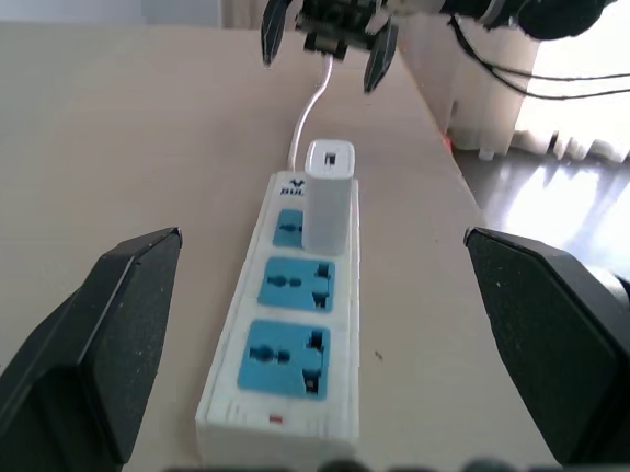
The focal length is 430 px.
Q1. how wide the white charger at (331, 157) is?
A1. 0.022 meters

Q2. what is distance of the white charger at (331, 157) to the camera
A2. 0.214 meters

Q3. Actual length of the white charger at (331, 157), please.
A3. 0.060 meters

